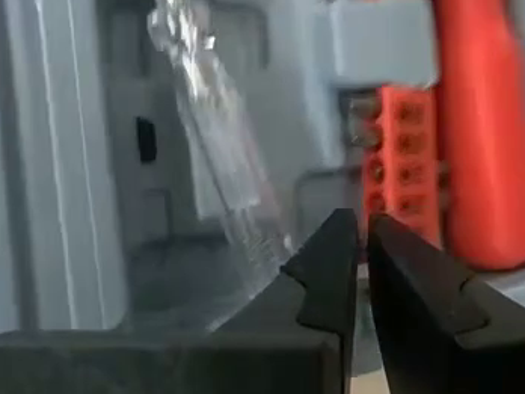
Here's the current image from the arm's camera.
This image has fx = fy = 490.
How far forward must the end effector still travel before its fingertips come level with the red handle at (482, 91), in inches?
Around 1.0 in.
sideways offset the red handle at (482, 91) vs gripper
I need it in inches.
Right: 1.3 in.
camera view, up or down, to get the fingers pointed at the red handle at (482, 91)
Up.
